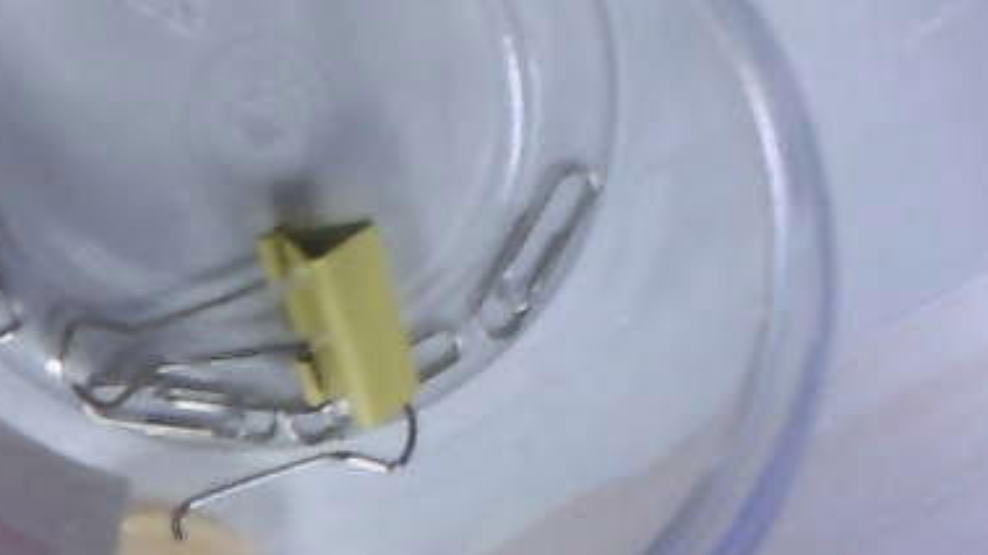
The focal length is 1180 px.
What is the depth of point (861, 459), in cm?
26.0
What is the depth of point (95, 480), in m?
0.171
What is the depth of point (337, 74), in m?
0.157
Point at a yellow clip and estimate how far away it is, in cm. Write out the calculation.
Pixel: (332, 274)
Edge pixels: (314, 230), (377, 423)
Span in the image = sqrt((377 - 314)**2 + (423 - 230)**2) = 203 px
True span ~ 2.7 cm
Distance = focal length * true span / span in the image = 1180 * 2.7 / 203 = 15.7 cm
